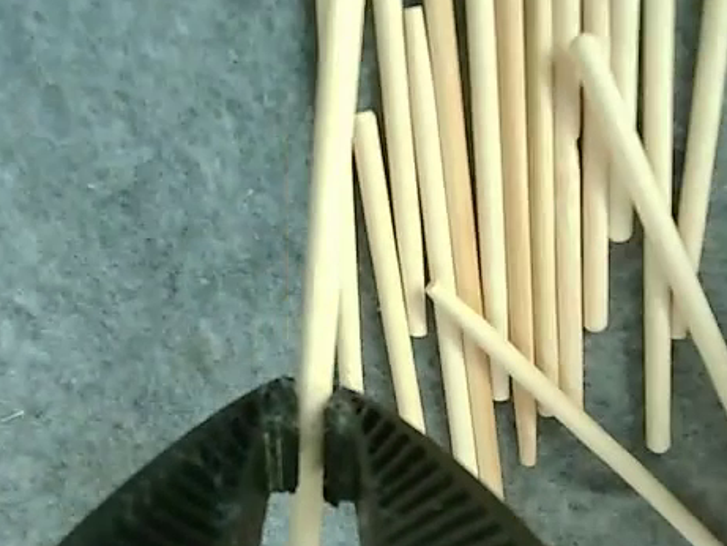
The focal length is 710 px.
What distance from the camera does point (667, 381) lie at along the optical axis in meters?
0.169

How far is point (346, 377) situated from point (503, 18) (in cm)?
8.6

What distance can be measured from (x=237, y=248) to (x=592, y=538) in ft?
0.383

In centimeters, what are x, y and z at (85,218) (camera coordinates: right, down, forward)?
(-6.1, -1.2, 15.7)

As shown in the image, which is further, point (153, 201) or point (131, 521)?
point (153, 201)

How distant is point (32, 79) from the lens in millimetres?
148

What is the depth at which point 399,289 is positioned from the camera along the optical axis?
16.2 centimetres

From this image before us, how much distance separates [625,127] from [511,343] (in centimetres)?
5.4

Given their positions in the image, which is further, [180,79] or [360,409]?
[180,79]

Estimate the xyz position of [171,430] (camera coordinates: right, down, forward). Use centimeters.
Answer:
(-4.7, 3.8, 17.3)

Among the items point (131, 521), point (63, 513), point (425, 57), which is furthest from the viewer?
point (63, 513)

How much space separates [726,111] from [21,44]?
14.9cm

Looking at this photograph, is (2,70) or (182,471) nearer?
(182,471)

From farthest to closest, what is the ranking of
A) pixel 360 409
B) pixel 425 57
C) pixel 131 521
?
pixel 425 57 > pixel 360 409 > pixel 131 521

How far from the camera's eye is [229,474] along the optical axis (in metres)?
0.103

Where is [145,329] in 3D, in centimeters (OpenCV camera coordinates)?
(-5.1, 1.3, 16.5)

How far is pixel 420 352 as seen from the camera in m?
0.169

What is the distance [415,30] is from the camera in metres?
0.145

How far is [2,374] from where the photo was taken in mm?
167

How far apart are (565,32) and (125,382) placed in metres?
0.125

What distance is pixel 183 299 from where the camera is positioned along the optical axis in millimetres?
163

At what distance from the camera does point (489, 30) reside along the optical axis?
144 mm
